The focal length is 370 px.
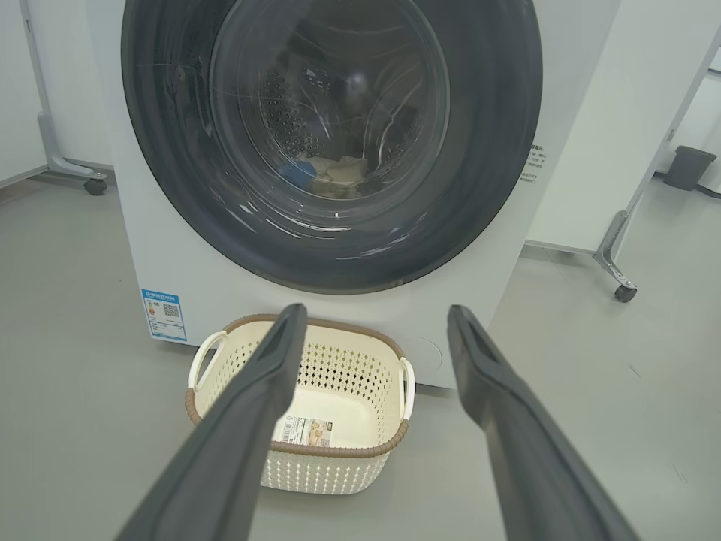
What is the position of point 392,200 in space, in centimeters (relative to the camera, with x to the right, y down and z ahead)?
(4.8, -10.1, 52.4)

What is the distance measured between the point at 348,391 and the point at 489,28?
583 millimetres

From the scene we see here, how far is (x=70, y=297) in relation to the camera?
80.6cm

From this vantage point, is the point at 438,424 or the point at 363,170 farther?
the point at 438,424

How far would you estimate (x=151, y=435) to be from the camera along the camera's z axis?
0.574 m

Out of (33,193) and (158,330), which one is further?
(33,193)

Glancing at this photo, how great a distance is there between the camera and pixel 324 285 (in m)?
0.540

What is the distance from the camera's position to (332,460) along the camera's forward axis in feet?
1.467

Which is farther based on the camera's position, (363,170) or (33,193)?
(33,193)

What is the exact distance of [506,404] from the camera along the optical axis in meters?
0.072

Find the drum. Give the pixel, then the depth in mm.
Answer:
(332, 170), 547 mm

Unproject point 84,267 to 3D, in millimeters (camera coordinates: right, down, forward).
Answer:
(-669, -6, 900)

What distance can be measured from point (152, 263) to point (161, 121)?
252 mm

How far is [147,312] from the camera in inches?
26.29

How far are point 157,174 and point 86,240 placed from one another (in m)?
0.693

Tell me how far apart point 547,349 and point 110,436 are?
2.923 ft

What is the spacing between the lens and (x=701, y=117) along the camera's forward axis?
3026mm

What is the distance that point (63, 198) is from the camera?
118.7 cm
